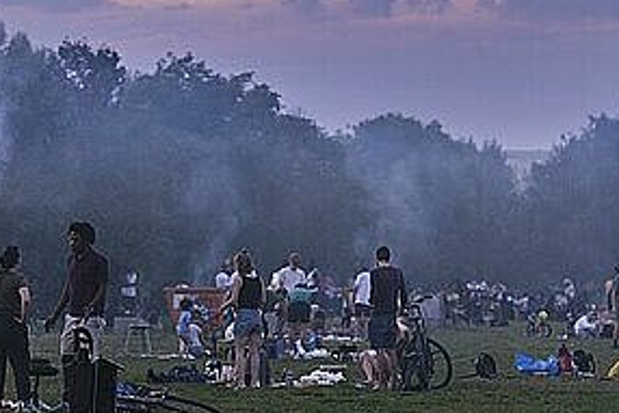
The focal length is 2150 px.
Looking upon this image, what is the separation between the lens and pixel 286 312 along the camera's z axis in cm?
4102

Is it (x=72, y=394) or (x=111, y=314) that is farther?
(x=111, y=314)

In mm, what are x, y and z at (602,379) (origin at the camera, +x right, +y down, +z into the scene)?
(4617, 2729, 33981)

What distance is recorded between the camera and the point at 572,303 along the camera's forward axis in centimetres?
7381

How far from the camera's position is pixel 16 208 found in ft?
197

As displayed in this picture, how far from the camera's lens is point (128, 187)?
216 feet

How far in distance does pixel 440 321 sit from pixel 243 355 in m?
42.2

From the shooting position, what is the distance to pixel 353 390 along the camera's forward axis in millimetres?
29678

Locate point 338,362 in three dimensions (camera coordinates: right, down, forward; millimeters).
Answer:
(522, 2784, 38351)

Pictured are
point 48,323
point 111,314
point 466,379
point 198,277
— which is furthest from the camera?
point 198,277

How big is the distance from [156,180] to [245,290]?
3872 cm

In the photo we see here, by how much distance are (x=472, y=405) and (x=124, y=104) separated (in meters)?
49.9

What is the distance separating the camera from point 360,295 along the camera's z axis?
39.1m

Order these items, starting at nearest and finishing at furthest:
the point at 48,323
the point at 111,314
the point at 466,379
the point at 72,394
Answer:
the point at 72,394 → the point at 48,323 → the point at 466,379 → the point at 111,314

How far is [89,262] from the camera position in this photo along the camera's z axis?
19974 millimetres

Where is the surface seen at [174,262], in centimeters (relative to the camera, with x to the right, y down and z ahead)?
(-419, 174, 6643)

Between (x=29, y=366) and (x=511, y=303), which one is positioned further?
(x=511, y=303)

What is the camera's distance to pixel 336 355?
39.4m

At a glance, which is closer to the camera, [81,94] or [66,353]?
[66,353]

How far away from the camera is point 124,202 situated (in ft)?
213

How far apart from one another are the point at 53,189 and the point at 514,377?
30.0m

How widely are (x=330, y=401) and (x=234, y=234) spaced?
4788 cm

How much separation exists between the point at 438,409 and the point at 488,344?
25478 millimetres
